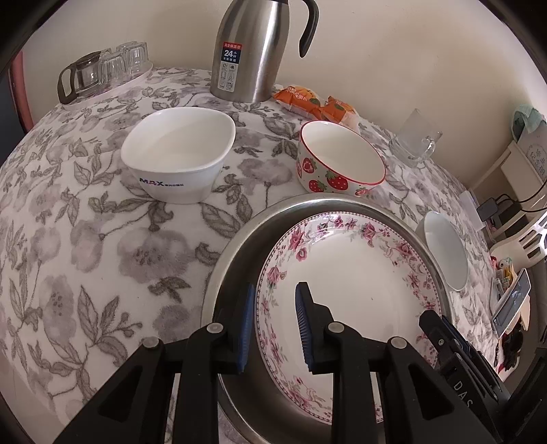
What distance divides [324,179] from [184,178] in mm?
136

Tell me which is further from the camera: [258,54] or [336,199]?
[258,54]

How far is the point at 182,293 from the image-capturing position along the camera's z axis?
16.5 cm

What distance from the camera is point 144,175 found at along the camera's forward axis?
0.15 meters

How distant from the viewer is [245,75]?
0.938 feet

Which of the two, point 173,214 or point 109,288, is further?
point 173,214

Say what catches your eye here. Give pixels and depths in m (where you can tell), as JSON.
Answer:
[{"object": "pale round bowl", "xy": [444, 249], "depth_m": 0.235}, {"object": "floral plate", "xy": [341, 291], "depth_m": 0.170}, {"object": "glass mug", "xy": [413, 143]}, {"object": "strawberry bowl", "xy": [338, 160], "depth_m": 0.280}, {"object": "glass pot", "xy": [88, 74]}, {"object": "steel thermos jug", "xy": [252, 51]}]

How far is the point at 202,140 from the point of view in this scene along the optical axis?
0.741 feet

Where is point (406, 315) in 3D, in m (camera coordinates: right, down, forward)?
(0.133, 0.080, 0.166)

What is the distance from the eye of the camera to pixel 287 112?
344 millimetres

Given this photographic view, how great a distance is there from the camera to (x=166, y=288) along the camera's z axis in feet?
0.53

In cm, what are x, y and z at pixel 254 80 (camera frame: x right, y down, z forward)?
(-3.2, -27.4, 29.9)

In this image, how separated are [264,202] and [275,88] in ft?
1.13

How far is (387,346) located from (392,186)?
31.7 cm

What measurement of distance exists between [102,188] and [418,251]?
36.3 centimetres

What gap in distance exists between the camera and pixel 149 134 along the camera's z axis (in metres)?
0.18

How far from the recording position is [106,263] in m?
0.15
